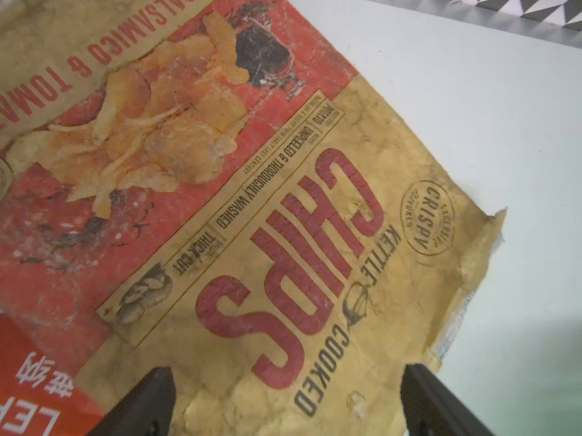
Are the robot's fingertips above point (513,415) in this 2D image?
yes
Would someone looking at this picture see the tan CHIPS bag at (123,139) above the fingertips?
yes
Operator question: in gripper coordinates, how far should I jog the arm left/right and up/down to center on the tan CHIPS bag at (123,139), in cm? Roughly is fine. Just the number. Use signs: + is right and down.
(-7, -5)
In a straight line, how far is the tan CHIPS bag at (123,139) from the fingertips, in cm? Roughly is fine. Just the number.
12
